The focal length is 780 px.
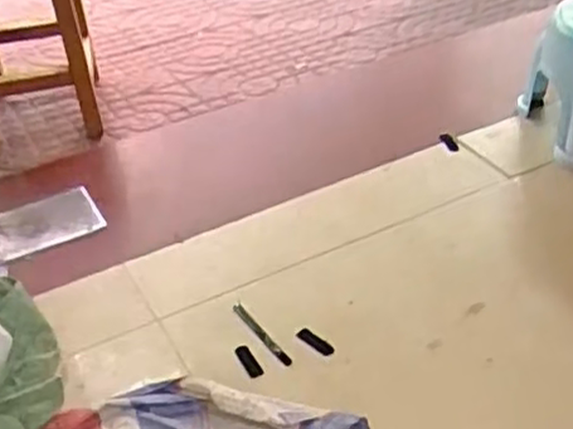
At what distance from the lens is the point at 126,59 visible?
1592mm

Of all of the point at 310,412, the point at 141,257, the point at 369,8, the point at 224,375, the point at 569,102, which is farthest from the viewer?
the point at 369,8

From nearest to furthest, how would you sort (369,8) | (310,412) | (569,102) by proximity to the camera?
(310,412), (569,102), (369,8)

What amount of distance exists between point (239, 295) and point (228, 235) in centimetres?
12.8

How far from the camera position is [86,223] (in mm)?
1160

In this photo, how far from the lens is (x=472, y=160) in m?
1.303

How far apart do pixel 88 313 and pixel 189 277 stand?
14.1cm

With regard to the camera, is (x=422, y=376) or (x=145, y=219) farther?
(x=145, y=219)

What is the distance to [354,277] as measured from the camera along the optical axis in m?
1.065

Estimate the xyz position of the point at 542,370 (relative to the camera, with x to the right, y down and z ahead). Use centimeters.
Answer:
(30.9, 18.8, 92.7)

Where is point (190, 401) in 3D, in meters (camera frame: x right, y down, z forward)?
(-0.109, 0.214, 0.888)

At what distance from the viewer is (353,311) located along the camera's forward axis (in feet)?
3.329

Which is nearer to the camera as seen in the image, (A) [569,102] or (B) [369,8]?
(A) [569,102]

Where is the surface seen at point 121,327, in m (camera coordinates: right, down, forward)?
(-0.212, 0.146, 1.011)

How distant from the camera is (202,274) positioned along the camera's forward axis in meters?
1.079

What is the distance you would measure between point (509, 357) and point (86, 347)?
0.525 meters

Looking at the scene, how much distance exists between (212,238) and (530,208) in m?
0.501

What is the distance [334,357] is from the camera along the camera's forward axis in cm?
94.3

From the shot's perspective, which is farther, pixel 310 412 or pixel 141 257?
pixel 141 257

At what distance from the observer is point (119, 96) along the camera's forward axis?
1499mm

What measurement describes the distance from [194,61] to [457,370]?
99.4cm

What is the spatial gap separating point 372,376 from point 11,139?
32.17 inches

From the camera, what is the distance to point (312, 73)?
1705 mm
